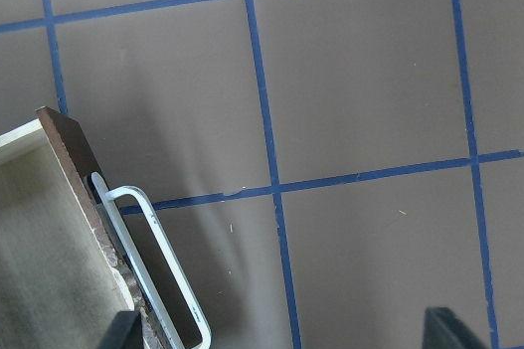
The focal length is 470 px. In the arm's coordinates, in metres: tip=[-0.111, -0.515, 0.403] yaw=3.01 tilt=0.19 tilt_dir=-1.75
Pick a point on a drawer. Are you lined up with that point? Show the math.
Drawer: at (27, 279)
Going straight down, the gripper lands at: (263, 233)
Offset right in the picture ≈ -0.239 m
Offset up in the picture ≈ -0.038 m
Picture right, in the arm's axes = (cos(yaw), sin(yaw)) = (cos(3.01), sin(3.01)) = (-0.991, 0.131)
Picture up, in the arm's axes = (-sin(yaw), cos(yaw)) = (-0.131, -0.991)
Move = offset right · picture right + offset up · picture up = -0.239 · (-0.991, 0.131) + (-0.038) · (-0.131, -0.991) = (0.242, 0.006) m
Target = tip + move = (-0.111, -0.515) + (0.242, 0.006) = (0.131, -0.509) m
Length of the move = √(0.242² + 0.006²) = 0.242 m
Lined up (within 0.02 m)? 0.242 ≥ 0.02, so no
